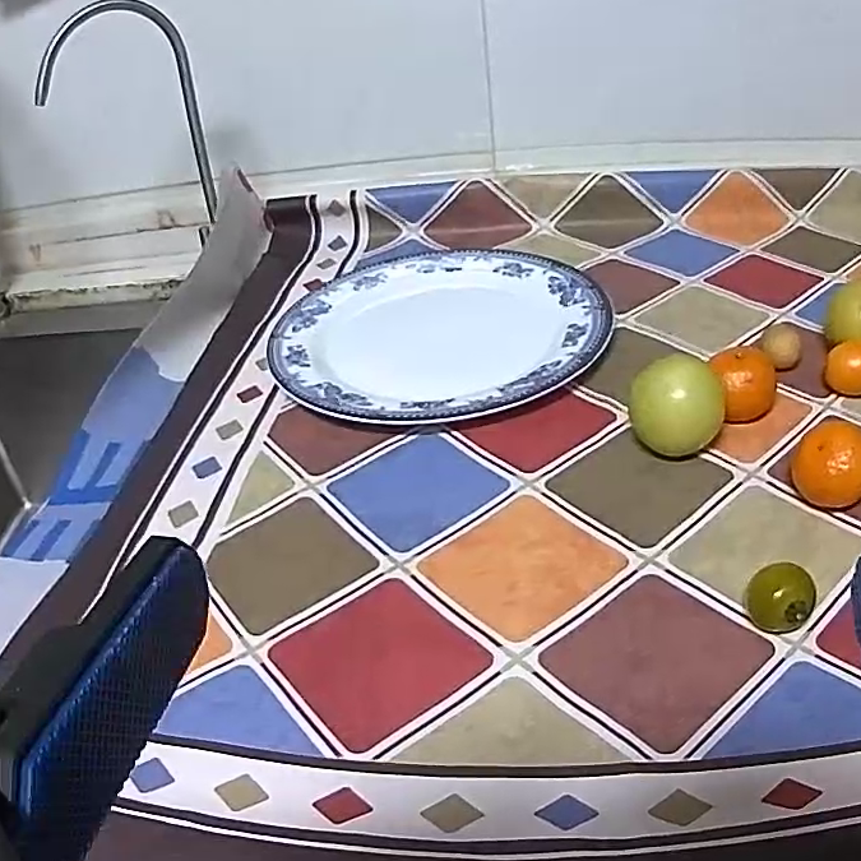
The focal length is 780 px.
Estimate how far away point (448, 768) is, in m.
0.241
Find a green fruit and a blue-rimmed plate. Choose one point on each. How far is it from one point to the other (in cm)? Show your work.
Green fruit: at (676, 396), depth ≈ 37.0 cm
Blue-rimmed plate: at (463, 332), depth ≈ 50.6 cm
Difference across the image ≈ 11.7 cm
Depth difference = 50.6 − 37.0 = 13.6 cm
Total distance = √(difference across the image² + depth difference²) = √(11.7² + 13.6²) = 17.9 cm
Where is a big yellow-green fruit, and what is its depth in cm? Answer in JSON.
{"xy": [860, 309], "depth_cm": 43.4}
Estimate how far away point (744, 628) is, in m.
0.289
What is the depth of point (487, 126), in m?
0.652
